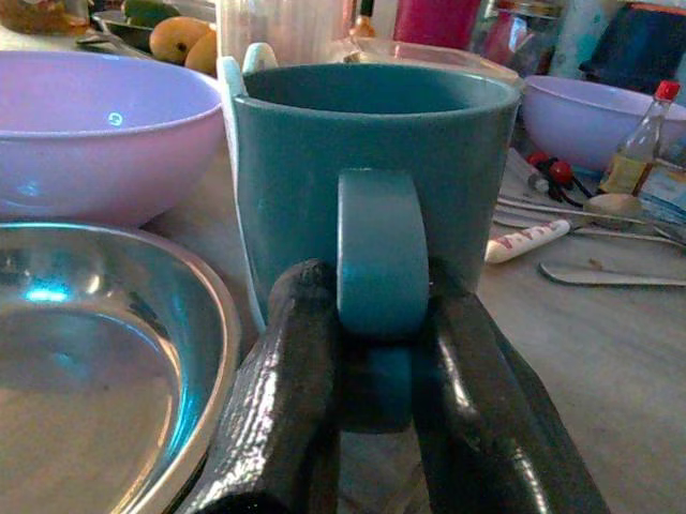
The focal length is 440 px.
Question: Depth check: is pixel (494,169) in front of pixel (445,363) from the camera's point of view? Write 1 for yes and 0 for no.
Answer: 0

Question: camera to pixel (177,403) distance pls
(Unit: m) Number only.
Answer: 0.138

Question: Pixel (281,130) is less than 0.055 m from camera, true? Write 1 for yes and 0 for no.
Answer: 0

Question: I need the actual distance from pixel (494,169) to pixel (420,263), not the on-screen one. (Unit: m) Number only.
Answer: 0.051

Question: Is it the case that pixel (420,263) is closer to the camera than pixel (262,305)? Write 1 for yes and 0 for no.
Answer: 1

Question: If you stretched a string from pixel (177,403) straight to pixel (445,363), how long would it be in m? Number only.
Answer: 0.106

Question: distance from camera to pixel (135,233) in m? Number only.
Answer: 0.164

